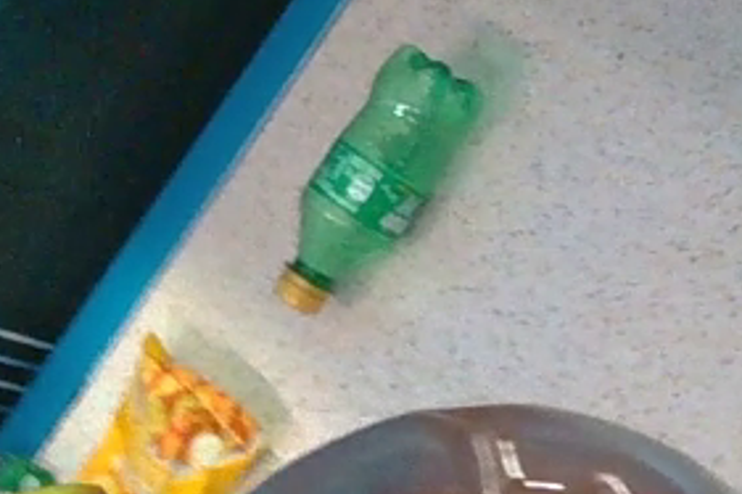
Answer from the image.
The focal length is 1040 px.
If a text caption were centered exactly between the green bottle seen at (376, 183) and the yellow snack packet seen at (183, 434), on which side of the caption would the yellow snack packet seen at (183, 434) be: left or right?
left

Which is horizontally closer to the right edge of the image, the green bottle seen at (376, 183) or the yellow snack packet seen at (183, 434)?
the green bottle

